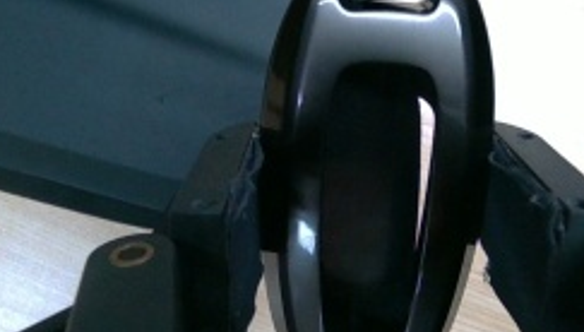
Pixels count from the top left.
From the camera, how far is the point at (10,287)? A rough figure will do. 251 millimeters
Depth of the point at (520,49) minus depth of the point at (241,203)? A rough figure will do. 151 millimeters
Range to the glossy black key fob at (371,193)? A rough figure will do. 91 millimeters
Check whether the distance from the camera to the point at (195,297) exceeds 120 millimeters. No
distance camera the point at (258,316)
A rough figure will do. 248 millimeters
How far is the point at (395,280) from where the picture was taken? A rough figure will do. 94 millimeters
Range to the point at (392,150)? A rough figure will do. 90 millimeters
